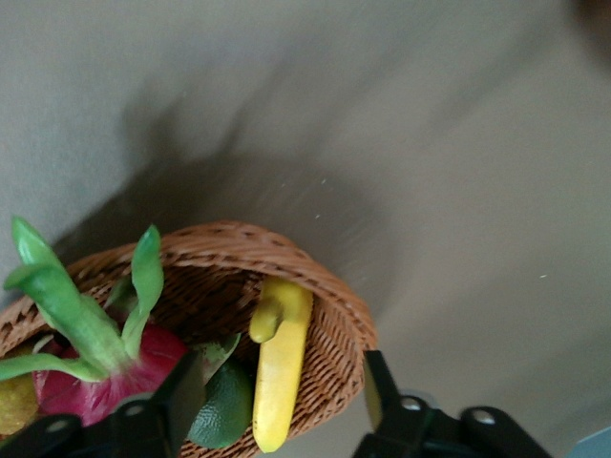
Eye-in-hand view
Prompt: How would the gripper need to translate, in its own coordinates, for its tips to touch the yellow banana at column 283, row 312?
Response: 0.004 m left, 0.001 m up, 0.066 m forward

